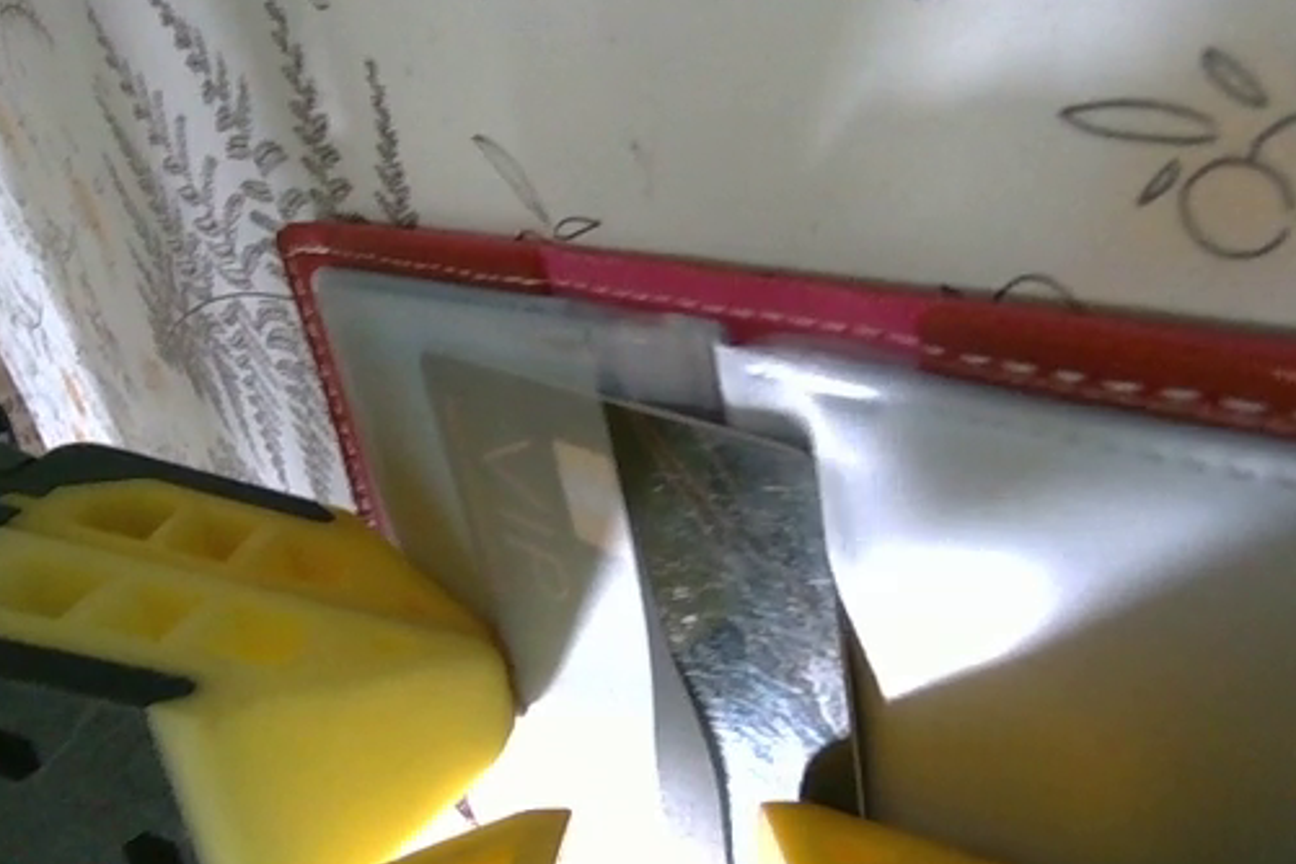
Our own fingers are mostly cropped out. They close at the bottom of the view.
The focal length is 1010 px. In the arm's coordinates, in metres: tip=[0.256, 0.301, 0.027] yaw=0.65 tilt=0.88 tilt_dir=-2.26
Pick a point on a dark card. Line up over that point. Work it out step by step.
Dark card: at (715, 598)
Going straight down, the gripper lands at: (753, 786)
Error right in the picture ≈ -0.005 m
Error up in the picture ≈ 0.021 m
Picture right, in the arm's axes = (cos(yaw), sin(yaw)) = (cos(0.65), sin(0.65)) = (0.796, 0.605)
Picture up, in the arm's axes = (-sin(yaw), cos(yaw)) = (-0.605, 0.796)
Move = error right * picture right + error up * picture up = -0.005 * (0.796, 0.605) + 0.021 * (-0.605, 0.796) = (-0.017, 0.014) m
New position = tip + move = (0.256, 0.301) + (-0.017, 0.014) = (0.239, 0.315) m
Distance to move = sqrt((-0.017)^2 + 0.014^2) = 0.022 m
Lined up already (within 0.02 m)? 0.022 >= 0.02, so no
